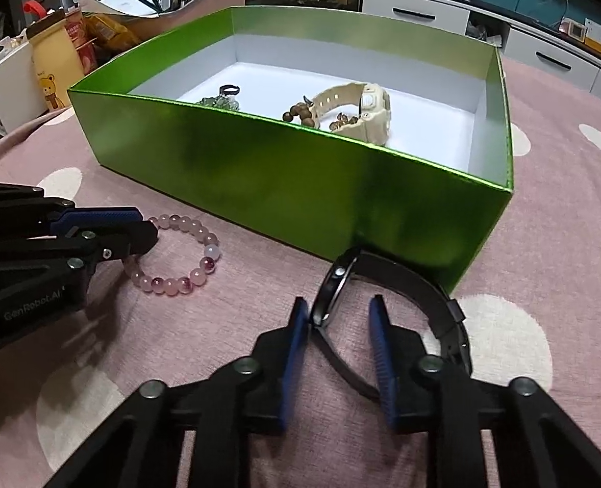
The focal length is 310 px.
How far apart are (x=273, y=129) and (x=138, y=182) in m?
0.145

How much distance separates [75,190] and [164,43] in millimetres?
148

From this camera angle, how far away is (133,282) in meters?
0.153

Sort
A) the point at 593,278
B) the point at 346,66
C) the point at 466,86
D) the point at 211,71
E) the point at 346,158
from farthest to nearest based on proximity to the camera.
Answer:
the point at 211,71 > the point at 346,66 > the point at 466,86 > the point at 593,278 > the point at 346,158

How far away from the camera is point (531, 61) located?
1142 millimetres

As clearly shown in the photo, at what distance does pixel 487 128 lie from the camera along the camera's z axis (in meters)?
0.148

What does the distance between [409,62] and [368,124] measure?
0.117m

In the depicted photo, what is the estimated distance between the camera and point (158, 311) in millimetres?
144

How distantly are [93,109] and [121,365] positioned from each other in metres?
0.156

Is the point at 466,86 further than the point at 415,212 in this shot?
Yes

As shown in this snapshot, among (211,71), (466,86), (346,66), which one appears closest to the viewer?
(466,86)

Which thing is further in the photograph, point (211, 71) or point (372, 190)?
point (211, 71)

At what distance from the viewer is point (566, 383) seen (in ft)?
0.334

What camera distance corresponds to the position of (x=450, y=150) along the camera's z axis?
8.07 inches

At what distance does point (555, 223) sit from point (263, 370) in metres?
0.205

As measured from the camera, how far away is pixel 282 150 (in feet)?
0.365

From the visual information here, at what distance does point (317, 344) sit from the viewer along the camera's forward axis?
126mm

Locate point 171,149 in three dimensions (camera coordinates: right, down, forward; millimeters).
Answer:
(-67, -47, 147)

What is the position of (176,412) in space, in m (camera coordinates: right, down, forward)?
(-0.033, 0.043, 0.069)

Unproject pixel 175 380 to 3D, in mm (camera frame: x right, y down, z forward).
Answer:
(-57, 60, 123)

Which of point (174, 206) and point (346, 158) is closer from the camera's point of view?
point (346, 158)

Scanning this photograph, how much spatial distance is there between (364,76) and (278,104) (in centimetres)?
9.0

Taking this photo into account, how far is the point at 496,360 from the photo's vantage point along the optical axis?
117 millimetres
